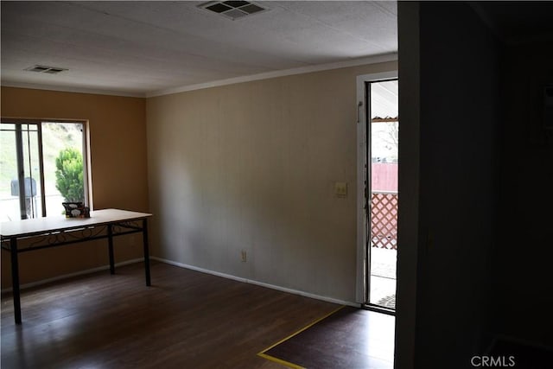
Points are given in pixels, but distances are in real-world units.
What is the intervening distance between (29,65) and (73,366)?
99.7 inches

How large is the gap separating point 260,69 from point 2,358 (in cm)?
319

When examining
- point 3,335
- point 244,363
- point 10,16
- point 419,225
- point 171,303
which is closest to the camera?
point 419,225

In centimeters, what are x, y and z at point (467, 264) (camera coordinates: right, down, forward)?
(109, 46, 248)

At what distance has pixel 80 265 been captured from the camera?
207 inches

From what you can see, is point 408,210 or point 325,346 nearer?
point 408,210

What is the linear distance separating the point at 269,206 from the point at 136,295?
5.36 ft

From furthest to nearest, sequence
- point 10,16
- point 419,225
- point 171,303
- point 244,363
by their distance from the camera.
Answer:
1. point 171,303
2. point 244,363
3. point 10,16
4. point 419,225

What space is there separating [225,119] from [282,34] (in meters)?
2.10

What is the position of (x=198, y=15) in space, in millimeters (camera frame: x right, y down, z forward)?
(-439, -952, 2428)

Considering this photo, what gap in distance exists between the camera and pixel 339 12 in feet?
8.00

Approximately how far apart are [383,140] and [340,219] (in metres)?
2.64

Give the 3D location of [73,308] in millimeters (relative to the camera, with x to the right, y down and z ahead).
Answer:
(-1927, 1170, 4090)

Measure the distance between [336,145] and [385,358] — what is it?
1.88m

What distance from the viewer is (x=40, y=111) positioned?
15.9 feet

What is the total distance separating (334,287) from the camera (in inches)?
163

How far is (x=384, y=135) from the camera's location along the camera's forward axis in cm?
626

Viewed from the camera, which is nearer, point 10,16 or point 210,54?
point 10,16

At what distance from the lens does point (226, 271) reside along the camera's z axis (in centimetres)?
503

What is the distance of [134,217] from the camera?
15.2 ft

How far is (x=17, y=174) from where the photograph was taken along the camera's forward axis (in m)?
4.77

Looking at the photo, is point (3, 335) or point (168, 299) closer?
point (3, 335)

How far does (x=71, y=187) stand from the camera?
5.27 meters
